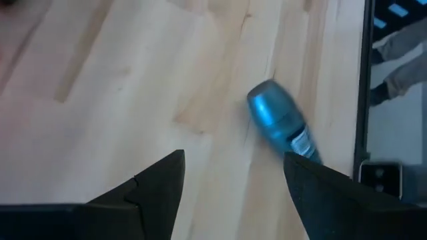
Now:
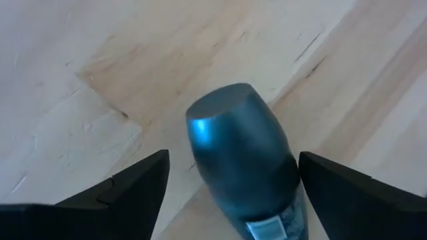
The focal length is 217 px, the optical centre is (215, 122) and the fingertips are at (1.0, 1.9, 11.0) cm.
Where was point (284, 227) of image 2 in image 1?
[306, 139]
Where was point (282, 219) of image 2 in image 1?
[306, 133]
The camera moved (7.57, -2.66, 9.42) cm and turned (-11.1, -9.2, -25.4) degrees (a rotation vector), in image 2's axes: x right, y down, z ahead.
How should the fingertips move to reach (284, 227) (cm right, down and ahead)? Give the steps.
In image 1: (306, 139)
Lens distortion: small
Corrected for the turn = (306, 139) rotated by (11.1, 9.2, 25.4) degrees = (339, 146)
Shift in y = 146 - 227 = -81 px
Pixels from centre = 146 - 122 = 24 px
Depth = (focal length · move down - pixels from centre · move ahead) / shift = (217 · (-2.66) - 24 · 9.42) / (-81) = (-577.22 - 226.08) / (-81) = -803.3 / (-81) = 9.9 cm
Right of the camera = (x - centre x) · depth / focal length = (284 - 215) · 9.9 / 217 = 3.1 cm
Down from the camera = (y - centre y) · depth / focal length = (227 - 122) · 9.9 / 217 = 4.8 cm
From the fingertips = (right, down, depth) - fingertips = (3.1, 4.8, 9.9) - (1.0, 1.9, 11.0) = (2.1, 2.9, -1.1) cm
Between the fingers? no
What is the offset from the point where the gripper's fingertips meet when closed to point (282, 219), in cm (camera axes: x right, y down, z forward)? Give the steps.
In image 1: (306, 133)
Lens distortion: small
Corrected for the turn = (306, 133) rotated by (11.1, 9.2, 25.4) degrees = (343, 140)
Shift in y = 140 - 219 = -79 px
Pixels from centre = 140 - 122 = 18 px
Depth = (focal length · move down - pixels from centre · move ahead) / shift = (217 · (-2.66) - 18 · 9.42) / (-79) = (-577.22 - 169.56) / (-79) = -746.78 / (-79) = 9.5 cm
Right of the camera = (x - centre x) · depth / focal length = (282 - 215) · 9.5 / 217 = 2.9 cm
Down from the camera = (y - centre y) · depth / focal length = (219 - 122) · 9.5 / 217 = 4.2 cm
From the fingertips = (right, down, depth) - fingertips = (2.9, 4.2, 9.5) - (1.0, 1.9, 11.0) = (1.9, 2.3, -1.5) cm
Between the fingers? maybe
